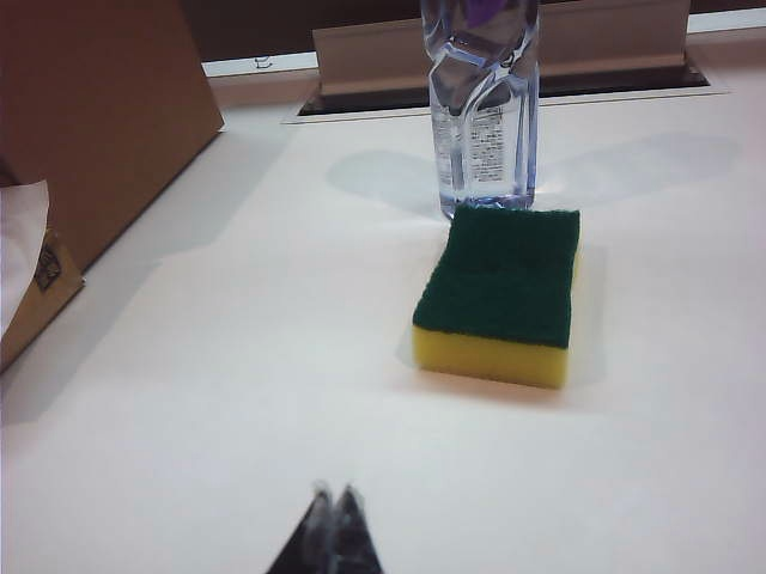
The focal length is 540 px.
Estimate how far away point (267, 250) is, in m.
0.362
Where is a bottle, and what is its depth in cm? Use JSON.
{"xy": [480, 41], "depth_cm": 27.5}
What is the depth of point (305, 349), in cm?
28.3
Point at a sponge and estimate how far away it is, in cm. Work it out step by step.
Location: (493, 313)
Edge pixels: (427, 287), (568, 300)
Span in pixels = √((568 - 427)² + (300 - 287)²) = 142 px
Actual span ≈ 6.6 cm
Depth = focal length × actual span / span in pixels = 540 × 6.6 / 142 = 25.1 cm
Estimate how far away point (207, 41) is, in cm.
63.9
